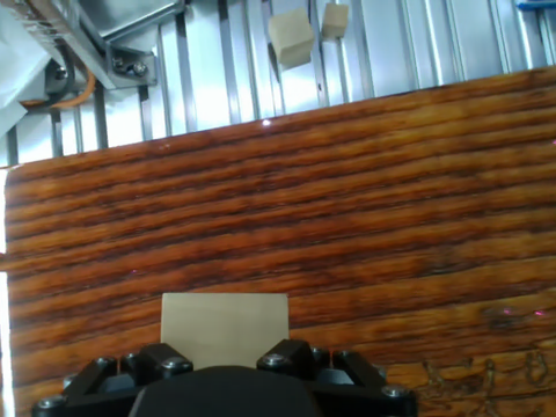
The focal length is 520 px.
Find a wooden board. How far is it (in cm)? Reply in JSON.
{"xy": [401, 207], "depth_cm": 44.8}
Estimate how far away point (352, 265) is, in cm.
44.3
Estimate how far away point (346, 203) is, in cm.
44.9
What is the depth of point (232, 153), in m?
0.457
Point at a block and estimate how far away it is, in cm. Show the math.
Pixel: (291, 30)
Edges: (272, 45), (312, 32)
Size in pixels = sqrt((312 - 272)**2 + (45 - 32)**2) = 42 px
Physical size ~ 3.5 cm
Depth = focal length * physical size / size in pixels = 520 * 3.5 / 42 = 43.3 cm
